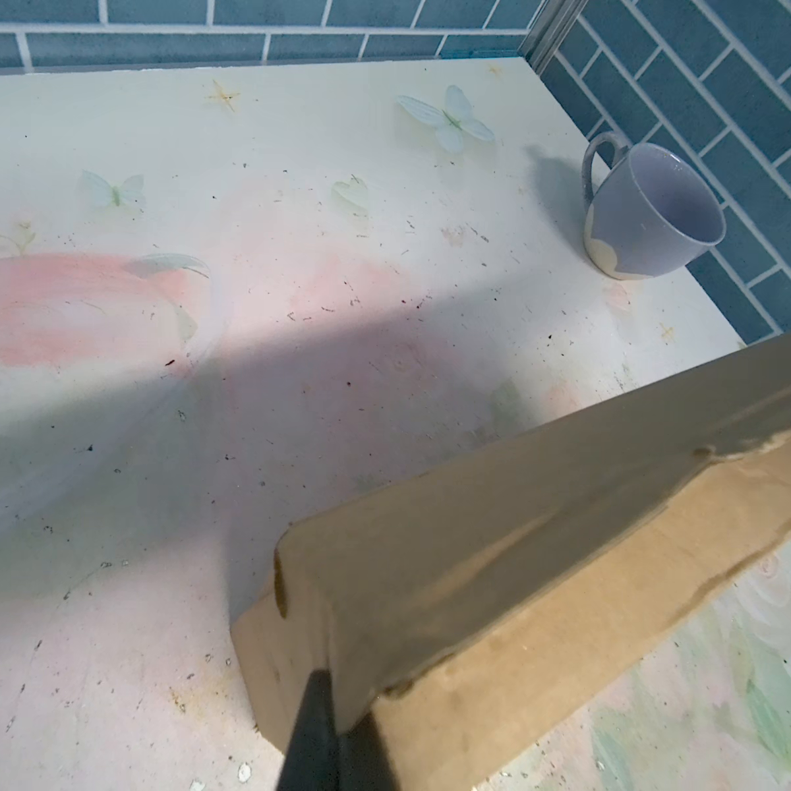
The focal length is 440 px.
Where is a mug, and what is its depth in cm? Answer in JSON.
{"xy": [652, 212], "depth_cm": 39.8}
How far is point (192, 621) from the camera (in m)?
0.239
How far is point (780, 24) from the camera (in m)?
0.461
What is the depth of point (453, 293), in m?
0.393
